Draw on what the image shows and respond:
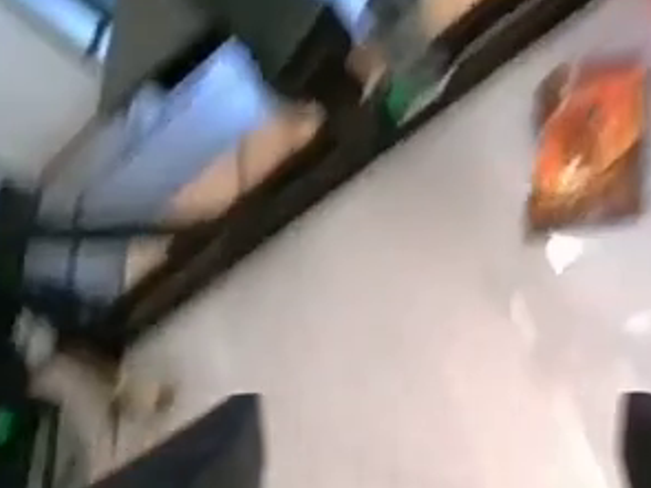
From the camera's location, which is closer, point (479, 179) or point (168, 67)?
point (479, 179)

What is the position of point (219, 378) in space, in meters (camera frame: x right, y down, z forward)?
(-0.092, 0.120, 0.635)

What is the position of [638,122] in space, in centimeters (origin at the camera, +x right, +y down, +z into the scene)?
(20.1, -7.8, 45.2)

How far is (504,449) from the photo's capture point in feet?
1.348

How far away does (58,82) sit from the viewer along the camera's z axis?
3770 mm

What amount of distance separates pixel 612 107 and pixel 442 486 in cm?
26.9

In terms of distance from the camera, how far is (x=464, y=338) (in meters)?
0.473

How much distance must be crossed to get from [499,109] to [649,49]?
11.7 centimetres

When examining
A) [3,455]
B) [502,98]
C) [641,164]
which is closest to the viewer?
[641,164]

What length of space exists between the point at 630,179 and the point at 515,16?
21.0 cm

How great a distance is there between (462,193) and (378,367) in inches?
5.79

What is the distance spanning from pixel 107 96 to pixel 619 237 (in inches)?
30.73

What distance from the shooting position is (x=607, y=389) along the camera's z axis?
38.6 cm

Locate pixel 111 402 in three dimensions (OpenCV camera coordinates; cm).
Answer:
(-20.8, 15.6, 70.7)

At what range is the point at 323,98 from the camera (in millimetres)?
606

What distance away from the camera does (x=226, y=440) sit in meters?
0.086

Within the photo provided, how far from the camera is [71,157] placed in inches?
155.93

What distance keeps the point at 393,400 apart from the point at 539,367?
4.33 inches

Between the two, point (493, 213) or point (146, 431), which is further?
point (146, 431)

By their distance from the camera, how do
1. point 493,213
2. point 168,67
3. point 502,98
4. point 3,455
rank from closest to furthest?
point 493,213, point 502,98, point 3,455, point 168,67

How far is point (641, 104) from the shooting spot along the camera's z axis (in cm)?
45.9

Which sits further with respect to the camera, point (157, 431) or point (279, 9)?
point (157, 431)

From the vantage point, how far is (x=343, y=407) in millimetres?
515
